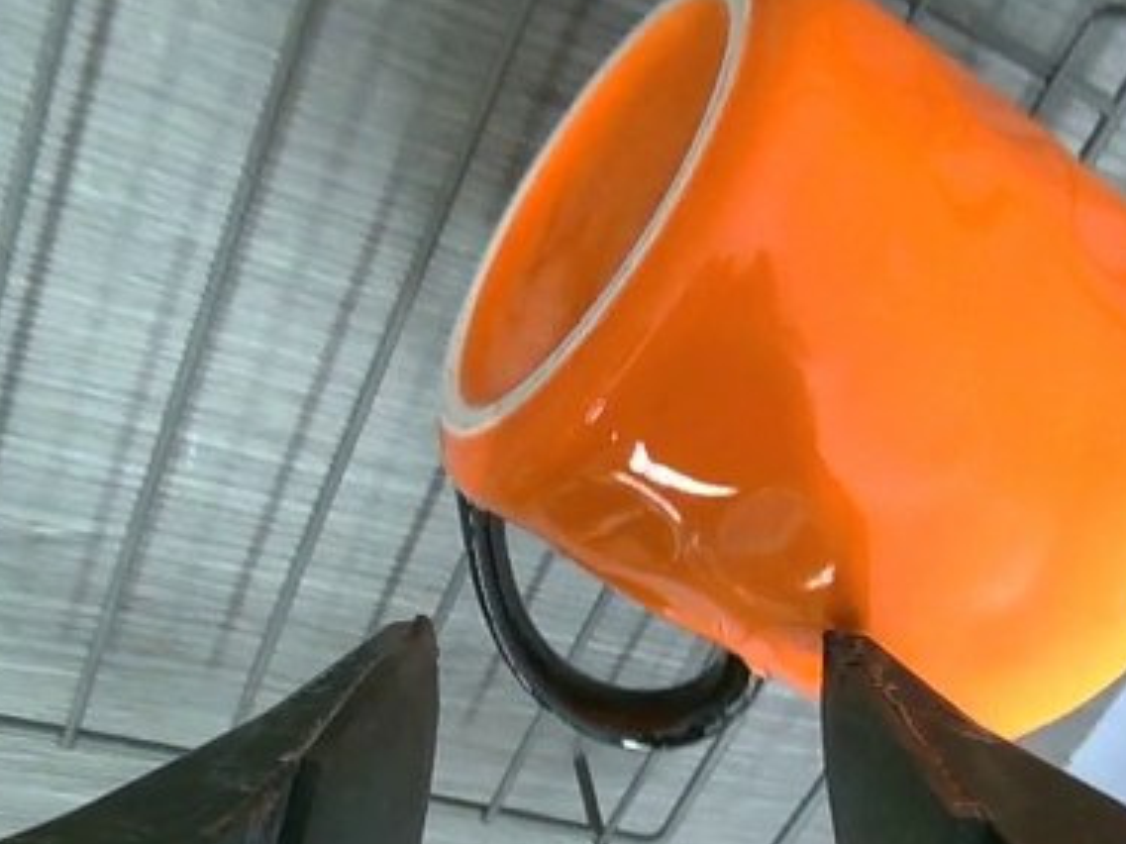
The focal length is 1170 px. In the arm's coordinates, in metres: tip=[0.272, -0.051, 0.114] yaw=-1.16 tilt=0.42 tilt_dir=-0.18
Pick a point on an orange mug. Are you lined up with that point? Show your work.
Orange mug: pixel (818, 355)
Spot straight below the gripper: (514, 354)
Offset right in the picture: about 0.024 m
Offset up in the picture: about 0.037 m
Picture right, in the arm's axes = (cos(yaw), sin(yaw)) = (cos(-1.16), sin(-1.16)) = (0.399, -0.917)
Picture up, in the arm's axes = (-sin(yaw), cos(yaw)) = (0.917, 0.399)
Move = offset right * picture right + offset up * picture up = 0.024 * (0.399, -0.917) + 0.037 * (0.917, 0.399) = (0.044, -0.007) m
Target = tip + move = (0.272, -0.051) + (0.044, -0.007) = (0.316, -0.058) m
Length of the move = sqrt(0.044^2 + (-0.007)^2) = 0.045 m
Lined up (within 0.02 m)? 0.045 >= 0.02, so no
